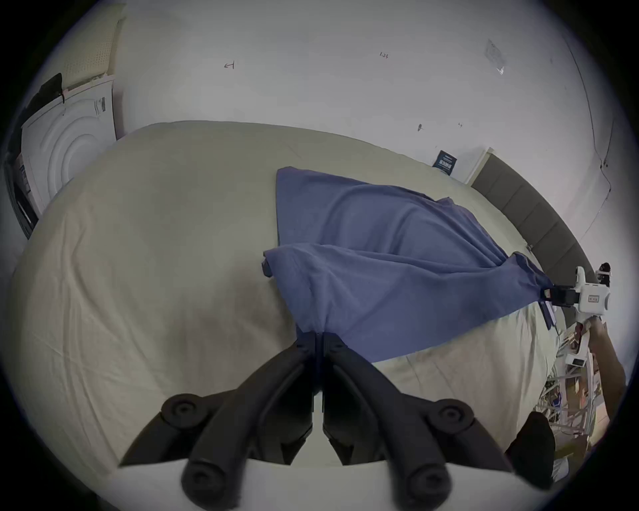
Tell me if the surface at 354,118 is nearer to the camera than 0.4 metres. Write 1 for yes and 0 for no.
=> 0
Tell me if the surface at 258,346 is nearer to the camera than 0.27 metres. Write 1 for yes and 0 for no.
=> 1
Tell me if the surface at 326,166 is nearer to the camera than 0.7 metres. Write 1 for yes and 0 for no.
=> 1
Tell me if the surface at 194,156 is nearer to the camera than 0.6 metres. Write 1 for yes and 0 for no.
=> 1
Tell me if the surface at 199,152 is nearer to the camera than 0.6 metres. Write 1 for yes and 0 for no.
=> 1
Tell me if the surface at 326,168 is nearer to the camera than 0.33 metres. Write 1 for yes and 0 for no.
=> 0
